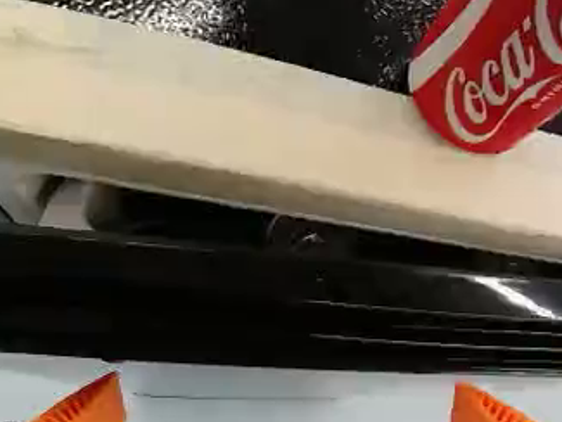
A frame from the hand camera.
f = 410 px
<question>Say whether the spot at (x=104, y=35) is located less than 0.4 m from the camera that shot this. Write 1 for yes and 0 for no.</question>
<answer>1</answer>
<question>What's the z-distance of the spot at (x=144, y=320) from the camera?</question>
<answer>about 0.148 m</answer>
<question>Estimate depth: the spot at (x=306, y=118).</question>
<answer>about 0.172 m</answer>
